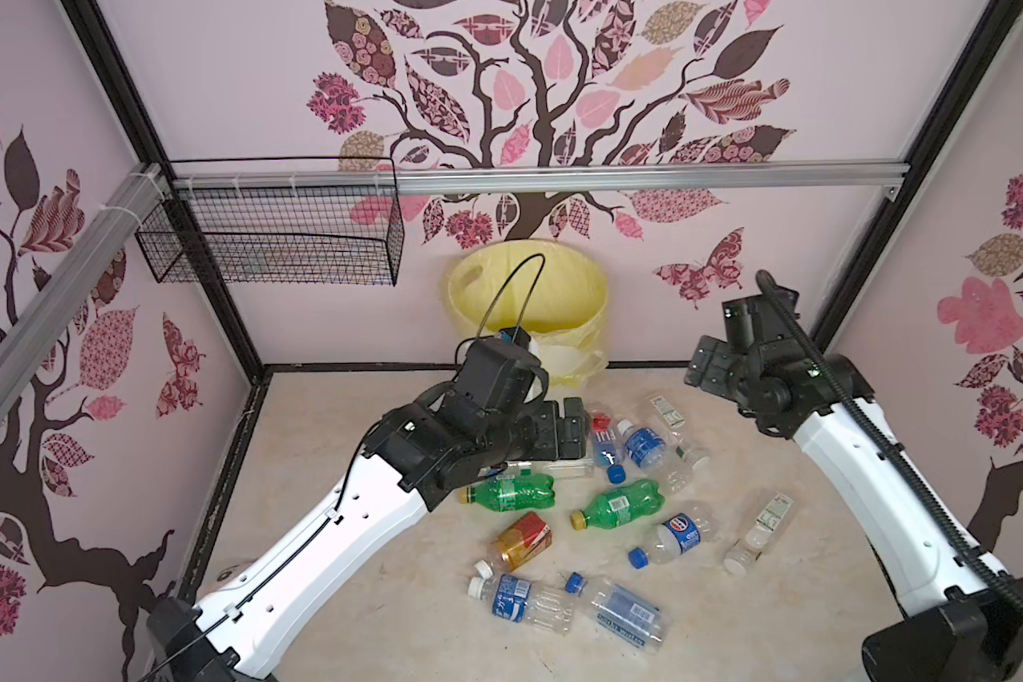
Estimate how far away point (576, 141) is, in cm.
92.7
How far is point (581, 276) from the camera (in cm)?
102.2
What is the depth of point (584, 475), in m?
1.045
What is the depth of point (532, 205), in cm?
101.0
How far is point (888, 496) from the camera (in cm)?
47.5
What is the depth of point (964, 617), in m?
0.417
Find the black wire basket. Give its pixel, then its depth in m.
(329, 209), 0.943 m
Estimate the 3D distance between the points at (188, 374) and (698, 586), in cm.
94.3
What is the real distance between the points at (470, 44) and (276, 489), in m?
0.779
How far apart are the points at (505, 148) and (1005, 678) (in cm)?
88.6
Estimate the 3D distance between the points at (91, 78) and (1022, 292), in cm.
127.7
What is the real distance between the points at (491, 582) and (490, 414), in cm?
43.6
